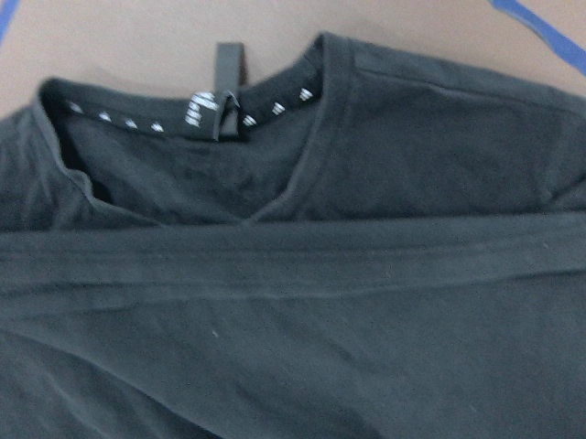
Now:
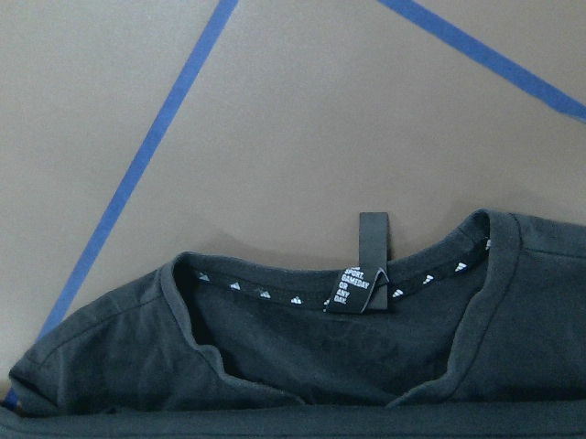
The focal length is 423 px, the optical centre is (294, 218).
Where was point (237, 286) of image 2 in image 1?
[107, 117]
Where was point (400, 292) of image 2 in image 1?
[251, 119]
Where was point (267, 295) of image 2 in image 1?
[133, 125]
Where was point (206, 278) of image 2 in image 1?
[78, 108]
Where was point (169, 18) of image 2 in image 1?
out of view
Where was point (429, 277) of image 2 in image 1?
[278, 105]
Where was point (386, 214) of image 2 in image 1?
[242, 44]
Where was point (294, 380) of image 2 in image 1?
[158, 205]
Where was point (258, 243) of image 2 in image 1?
[127, 76]
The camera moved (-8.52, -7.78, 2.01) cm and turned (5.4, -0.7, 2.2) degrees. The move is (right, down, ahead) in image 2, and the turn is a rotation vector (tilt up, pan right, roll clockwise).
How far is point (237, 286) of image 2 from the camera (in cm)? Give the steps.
Same point in image 1: (107, 117)
Lens distortion: small
Without the rotation = (107, 117) rotated by (-5.4, 0.7, -2.2) degrees = (113, 166)
Disparity in x = 113 - 237 = -124 px
Pixels from centre = 113 - 294 = -181 px
Depth = (focal length * move right - pixels from centre * move ahead) / disparity = (423 * (-8.52) - (-181) * 2.01) / (-124) = (-3603.96 - (-363.81)) / (-124) = -3240.15 / (-124) = 26.1 cm
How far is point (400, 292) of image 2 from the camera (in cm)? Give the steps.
Same point in image 1: (251, 119)
Lens distortion: small
Without the rotation = (251, 119) rotated by (-5.4, 0.7, -2.2) degrees = (254, 162)
Disparity in x = 254 - 400 = -146 px
Pixels from centre = 254 - 294 = -40 px
Depth = (focal length * move right - pixels from centre * move ahead) / disparity = (423 * (-8.52) - (-40) * 2.01) / (-146) = (-3603.96 - (-80.4)) / (-146) = -3523.56 / (-146) = 24.1 cm
